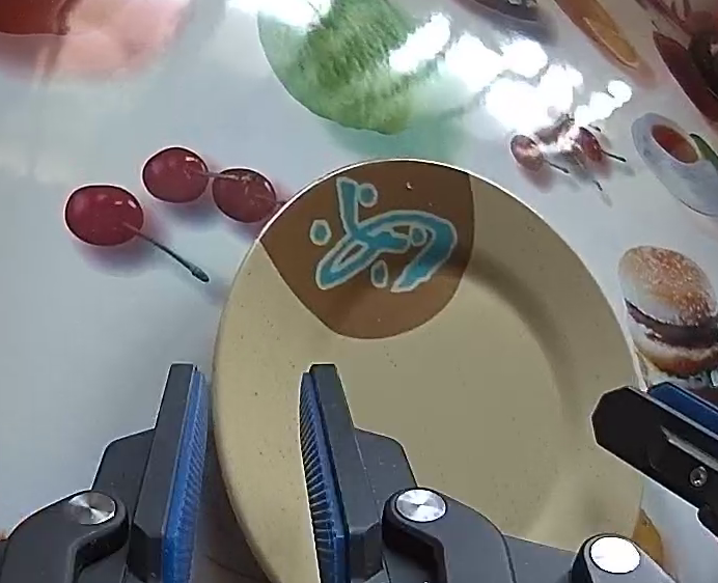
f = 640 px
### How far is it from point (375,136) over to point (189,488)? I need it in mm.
155

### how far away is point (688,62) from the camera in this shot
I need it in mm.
428

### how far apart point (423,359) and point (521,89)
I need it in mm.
156

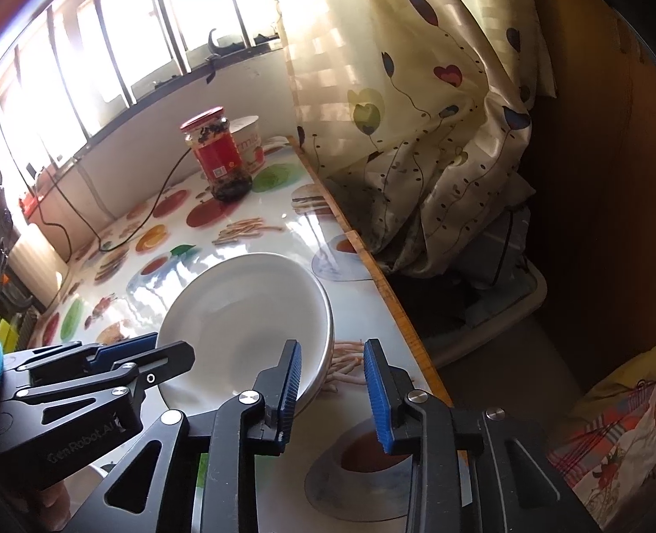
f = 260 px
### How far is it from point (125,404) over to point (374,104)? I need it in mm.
399

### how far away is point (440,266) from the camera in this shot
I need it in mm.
419

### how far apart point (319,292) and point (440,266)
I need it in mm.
349

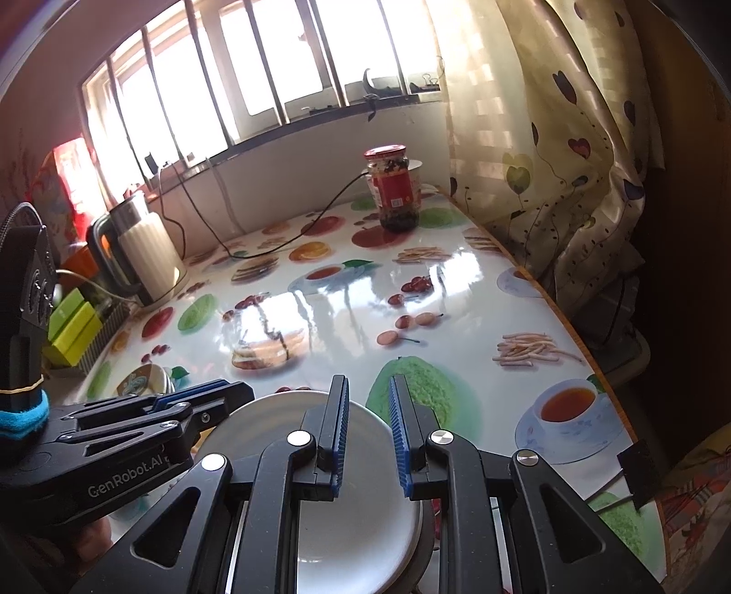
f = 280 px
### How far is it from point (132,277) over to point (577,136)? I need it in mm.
924

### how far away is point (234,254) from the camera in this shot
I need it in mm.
565

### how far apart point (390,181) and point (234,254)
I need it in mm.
377

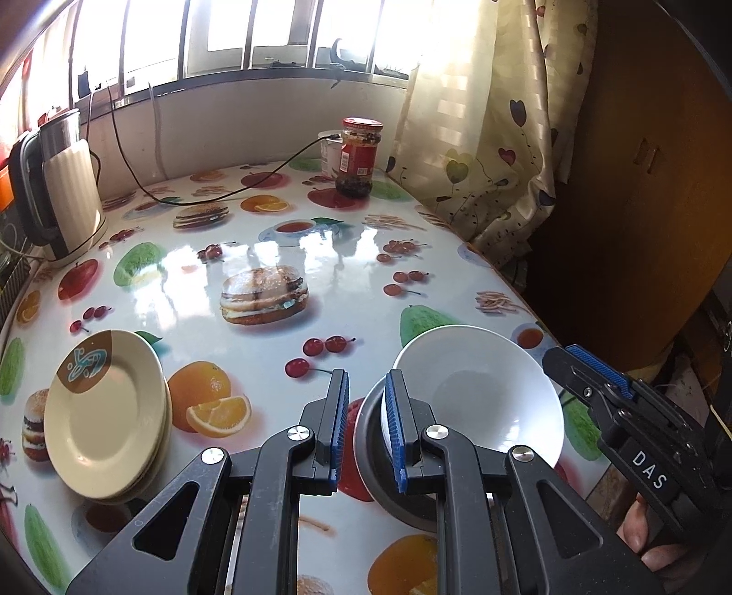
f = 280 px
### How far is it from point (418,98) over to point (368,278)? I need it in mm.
455

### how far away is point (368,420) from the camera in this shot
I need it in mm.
169

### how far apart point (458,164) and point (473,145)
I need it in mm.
54

